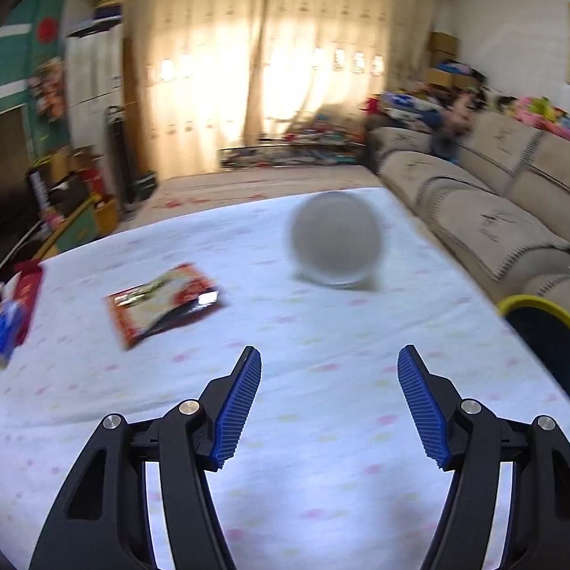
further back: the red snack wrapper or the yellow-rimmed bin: the yellow-rimmed bin
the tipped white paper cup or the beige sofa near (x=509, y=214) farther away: the beige sofa
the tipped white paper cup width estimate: 89 millimetres
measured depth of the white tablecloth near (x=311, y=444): 159 millimetres
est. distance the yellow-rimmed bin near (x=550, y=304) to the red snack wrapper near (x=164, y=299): 531 millimetres
